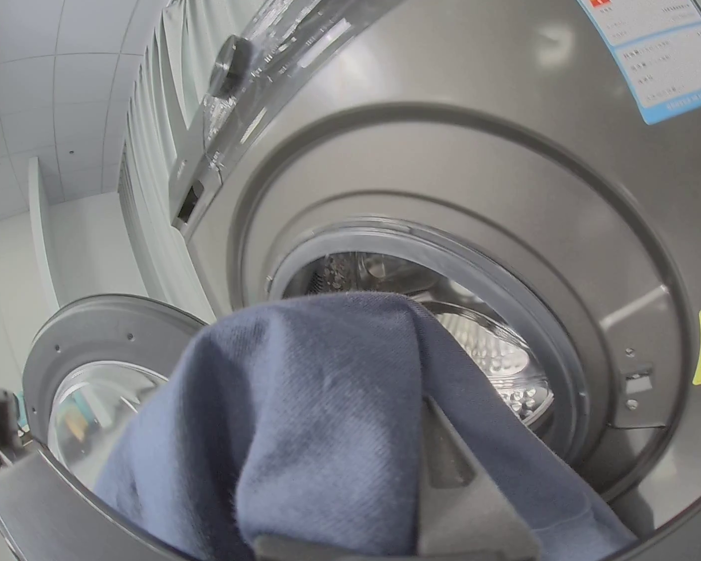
(1) Please tell me the depth of point (394, 109) as seen from the camera.
(a) 7 cm (b) 4 cm (c) 23 cm (d) 13 cm
Solution: (d)
(2) Please tell me the depth of point (359, 22) as seen from the camera.
(a) 11 cm (b) 6 cm (c) 3 cm
Solution: (a)
(3) Please tell me the depth of point (279, 140) as seen from the camera.
(a) 18 cm (b) 31 cm
Solution: (a)
(4) Please tell me the depth of point (329, 74) as seen from the camera.
(a) 20 cm (b) 9 cm (c) 14 cm
Solution: (c)
(5) Please tell me the depth of point (580, 203) as seen from the camera.
(a) 15 cm (b) 9 cm
Solution: (b)
(6) Please tell me the depth of point (364, 181) as seen from the camera.
(a) 3 cm (b) 7 cm (c) 2 cm (d) 16 cm
Solution: (d)
